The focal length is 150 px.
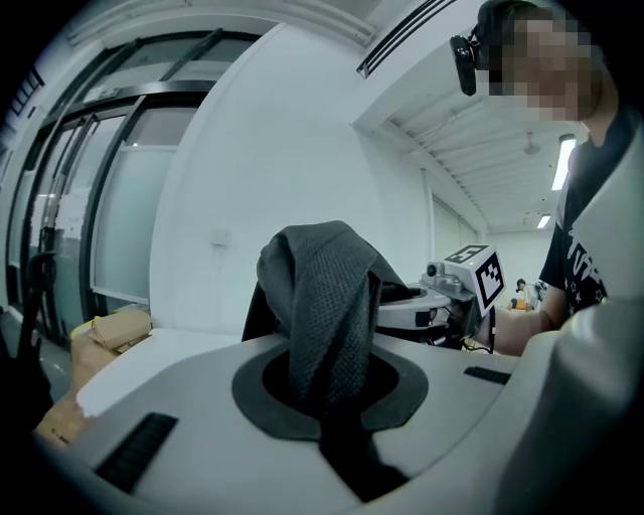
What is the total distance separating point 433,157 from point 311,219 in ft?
6.56

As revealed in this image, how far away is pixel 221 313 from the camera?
0.70 m

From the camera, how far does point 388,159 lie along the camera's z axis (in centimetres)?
130.5

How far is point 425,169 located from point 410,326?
2241 mm

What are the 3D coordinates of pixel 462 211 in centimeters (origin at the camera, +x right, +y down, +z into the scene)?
(284.7, -92.3, 239.2)

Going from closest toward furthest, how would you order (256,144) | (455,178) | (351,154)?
(256,144) < (351,154) < (455,178)

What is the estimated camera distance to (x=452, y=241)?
2.29 metres

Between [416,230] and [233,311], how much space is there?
5.749 feet

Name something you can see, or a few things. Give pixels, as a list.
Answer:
- grey mesh band [327,312]

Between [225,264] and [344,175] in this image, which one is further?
[344,175]

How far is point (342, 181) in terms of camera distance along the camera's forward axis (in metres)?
1.05

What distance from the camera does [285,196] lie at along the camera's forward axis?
34.43 inches

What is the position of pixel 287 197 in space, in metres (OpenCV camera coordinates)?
(-0.218, -0.362, 0.879)

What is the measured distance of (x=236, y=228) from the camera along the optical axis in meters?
0.76

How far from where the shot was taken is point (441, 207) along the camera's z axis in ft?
6.97

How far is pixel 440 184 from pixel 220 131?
103.24 inches

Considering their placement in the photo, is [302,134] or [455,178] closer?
[302,134]

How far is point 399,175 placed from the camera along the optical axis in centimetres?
137.7
